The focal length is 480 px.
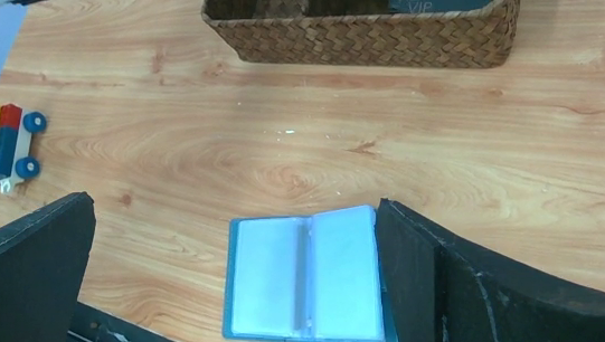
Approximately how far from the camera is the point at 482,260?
0.10 metres

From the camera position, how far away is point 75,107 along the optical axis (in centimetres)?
58.9

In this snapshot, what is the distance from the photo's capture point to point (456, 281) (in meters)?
0.09

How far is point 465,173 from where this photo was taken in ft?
1.26

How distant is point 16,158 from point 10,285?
0.56 m

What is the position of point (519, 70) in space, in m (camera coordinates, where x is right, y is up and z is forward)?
(0.169, 0.079, 0.392)

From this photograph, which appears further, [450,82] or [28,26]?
[28,26]

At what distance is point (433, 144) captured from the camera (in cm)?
40.0

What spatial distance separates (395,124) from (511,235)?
0.12 m

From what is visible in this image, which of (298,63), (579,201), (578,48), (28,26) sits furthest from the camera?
(28,26)

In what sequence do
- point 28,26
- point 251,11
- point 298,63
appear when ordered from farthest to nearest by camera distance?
point 28,26 > point 251,11 > point 298,63

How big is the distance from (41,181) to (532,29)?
0.55 m

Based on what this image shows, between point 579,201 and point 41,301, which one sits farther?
point 579,201

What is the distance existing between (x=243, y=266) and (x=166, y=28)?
320mm

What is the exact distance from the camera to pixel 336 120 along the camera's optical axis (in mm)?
439

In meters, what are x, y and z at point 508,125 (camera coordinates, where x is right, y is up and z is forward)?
(0.155, 0.035, 0.382)

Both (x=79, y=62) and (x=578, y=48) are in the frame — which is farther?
(x=79, y=62)

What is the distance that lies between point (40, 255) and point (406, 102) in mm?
354

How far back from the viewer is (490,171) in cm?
37.7

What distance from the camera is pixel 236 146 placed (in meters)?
0.47

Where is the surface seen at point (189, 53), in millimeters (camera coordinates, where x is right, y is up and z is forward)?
(-131, 136, 538)

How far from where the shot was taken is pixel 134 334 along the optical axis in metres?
0.45

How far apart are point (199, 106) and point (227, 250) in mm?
165
